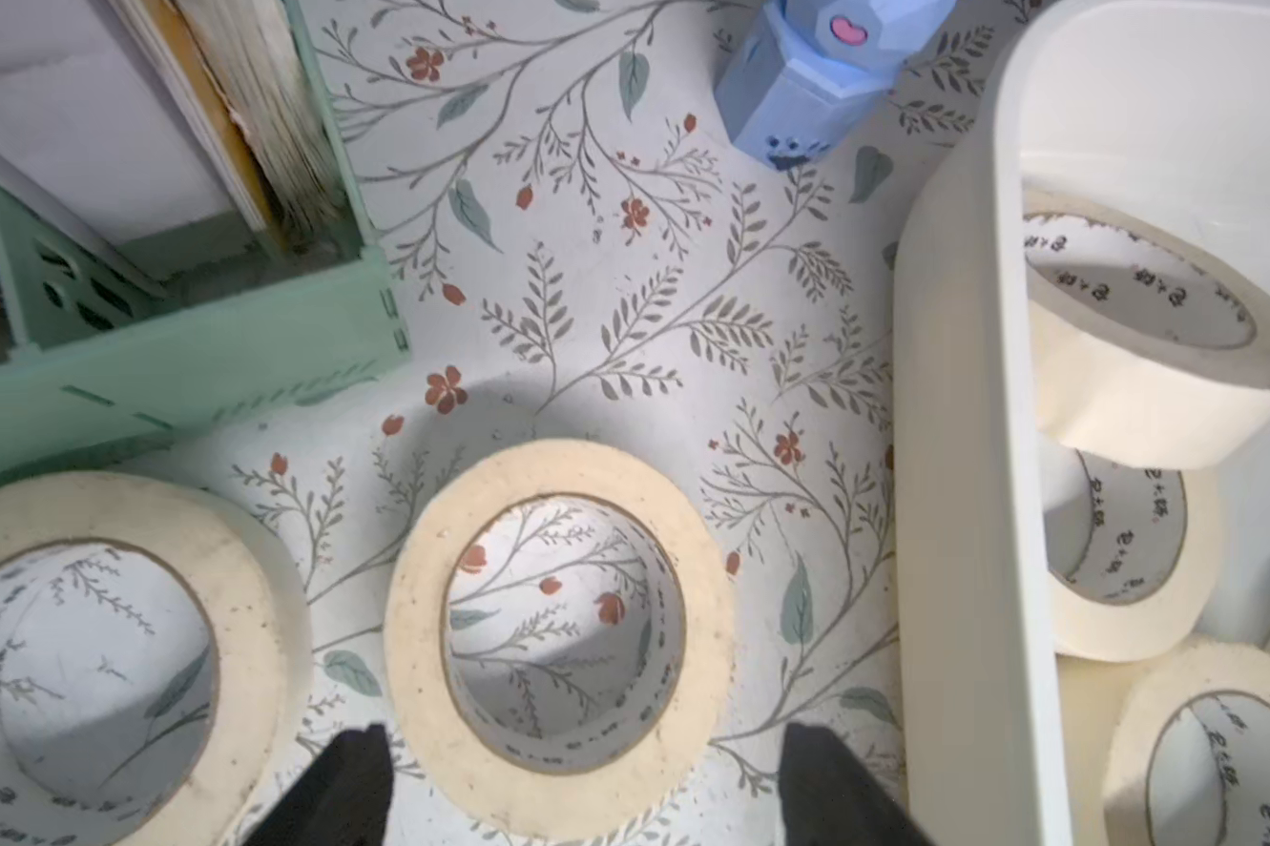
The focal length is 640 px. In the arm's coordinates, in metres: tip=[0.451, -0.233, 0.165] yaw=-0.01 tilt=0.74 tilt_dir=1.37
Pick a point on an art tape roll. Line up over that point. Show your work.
Art tape roll: pixel (561, 765)
Going straight down, the gripper lands at: (508, 649)
Offset right in the image ≈ 0.015 m
Offset up in the image ≈ -0.030 m
Image right, in the arm's axes = (cos(yaw), sin(yaw)) = (cos(-0.01), sin(-0.01)) = (1.000, -0.010)
Image up, in the arm's axes = (-sin(yaw), cos(yaw)) = (0.010, 1.000)
Move = offset right · image right + offset up · image up = 0.015 · (1.000, -0.010) + (-0.030) · (0.010, 1.000) = (0.015, -0.030) m
Target = tip + move = (0.451, -0.233) + (0.015, -0.030) = (0.466, -0.263) m
Length of the move = √(0.015² + (-0.030)²) = 0.034 m
Lined up to begin with (within 0.02 m)? 0.034 ≥ 0.02, so no
